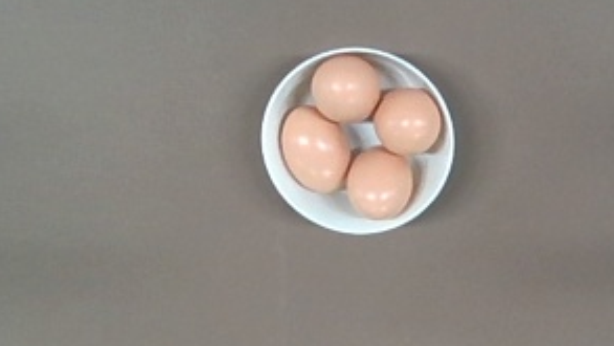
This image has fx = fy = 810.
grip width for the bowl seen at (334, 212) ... 4.7 inches
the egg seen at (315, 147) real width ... 1.7 inches
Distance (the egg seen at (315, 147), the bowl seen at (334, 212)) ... 1.8 inches
